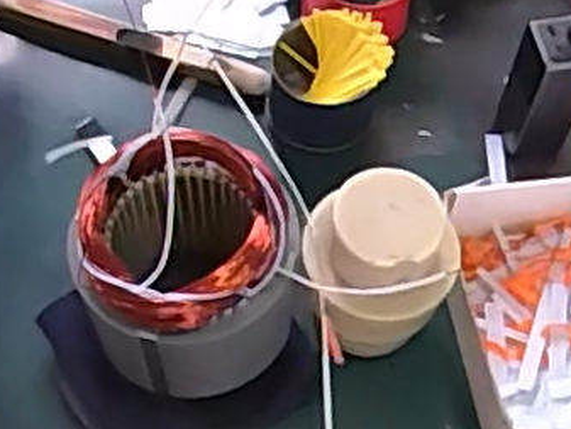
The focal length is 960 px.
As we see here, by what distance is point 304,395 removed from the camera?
0.714 meters

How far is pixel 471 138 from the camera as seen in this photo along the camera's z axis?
898 mm

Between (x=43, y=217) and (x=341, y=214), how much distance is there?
302 millimetres

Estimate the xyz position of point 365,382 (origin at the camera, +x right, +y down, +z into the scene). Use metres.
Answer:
(0.062, 0.130, 0.746)

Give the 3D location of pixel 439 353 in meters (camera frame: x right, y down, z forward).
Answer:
(0.121, 0.109, 0.756)

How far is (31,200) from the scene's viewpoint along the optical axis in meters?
0.856

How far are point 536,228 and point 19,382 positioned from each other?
1.460 ft

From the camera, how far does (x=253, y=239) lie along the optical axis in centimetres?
63.7

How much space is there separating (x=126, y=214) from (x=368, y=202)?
17.4cm

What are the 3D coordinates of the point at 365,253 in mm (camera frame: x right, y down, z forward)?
(55, 27, 661)

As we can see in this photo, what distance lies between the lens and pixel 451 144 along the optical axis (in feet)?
2.936

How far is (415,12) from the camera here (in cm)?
97.7

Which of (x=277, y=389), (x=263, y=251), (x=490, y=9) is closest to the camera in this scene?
(x=263, y=251)

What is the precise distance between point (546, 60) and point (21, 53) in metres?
0.493

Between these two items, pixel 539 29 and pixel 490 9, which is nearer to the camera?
pixel 539 29

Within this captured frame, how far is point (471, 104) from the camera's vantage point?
0.911 meters

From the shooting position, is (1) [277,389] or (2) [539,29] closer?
(1) [277,389]

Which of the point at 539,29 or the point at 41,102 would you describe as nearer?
the point at 539,29

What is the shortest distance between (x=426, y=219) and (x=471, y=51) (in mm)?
326

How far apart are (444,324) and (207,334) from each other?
22.1cm

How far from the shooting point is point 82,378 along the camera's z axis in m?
0.749

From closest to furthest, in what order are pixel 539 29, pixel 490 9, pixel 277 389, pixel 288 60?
pixel 277 389 < pixel 539 29 < pixel 288 60 < pixel 490 9

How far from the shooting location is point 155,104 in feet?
2.982
